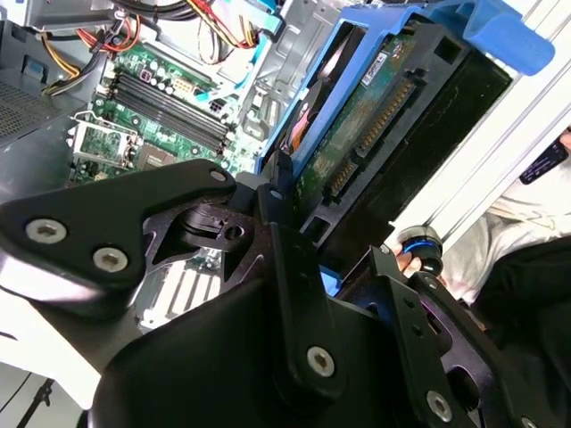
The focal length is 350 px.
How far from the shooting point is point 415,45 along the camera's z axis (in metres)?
0.108

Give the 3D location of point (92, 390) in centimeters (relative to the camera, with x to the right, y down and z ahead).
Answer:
(-3.5, 3.2, 6.3)

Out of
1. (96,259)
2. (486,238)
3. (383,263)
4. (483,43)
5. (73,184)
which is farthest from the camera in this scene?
(486,238)

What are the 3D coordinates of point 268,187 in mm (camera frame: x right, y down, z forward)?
(-5, -9, 124)

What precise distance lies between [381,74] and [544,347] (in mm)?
696

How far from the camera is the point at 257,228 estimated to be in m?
0.107

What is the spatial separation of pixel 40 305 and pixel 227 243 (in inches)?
2.23

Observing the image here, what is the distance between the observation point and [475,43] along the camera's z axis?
0.095 meters

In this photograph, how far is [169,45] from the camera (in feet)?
1.243

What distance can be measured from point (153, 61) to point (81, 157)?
0.493 ft

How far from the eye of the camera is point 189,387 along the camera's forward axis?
0.187 ft

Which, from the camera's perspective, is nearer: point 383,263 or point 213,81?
point 383,263

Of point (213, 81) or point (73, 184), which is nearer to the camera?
point (213, 81)

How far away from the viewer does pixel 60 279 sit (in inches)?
2.42

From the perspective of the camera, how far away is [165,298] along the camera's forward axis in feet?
1.461

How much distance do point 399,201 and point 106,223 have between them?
0.303ft

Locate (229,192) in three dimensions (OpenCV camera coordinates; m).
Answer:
(-0.017, -0.006, 0.110)

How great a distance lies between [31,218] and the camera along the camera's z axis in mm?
66

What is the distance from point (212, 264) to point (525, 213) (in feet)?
2.111

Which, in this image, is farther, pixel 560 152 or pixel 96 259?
pixel 560 152

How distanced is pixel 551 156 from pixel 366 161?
2.064 ft

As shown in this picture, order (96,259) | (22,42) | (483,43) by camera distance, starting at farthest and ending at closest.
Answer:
(22,42) → (483,43) → (96,259)

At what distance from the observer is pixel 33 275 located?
6.1 cm
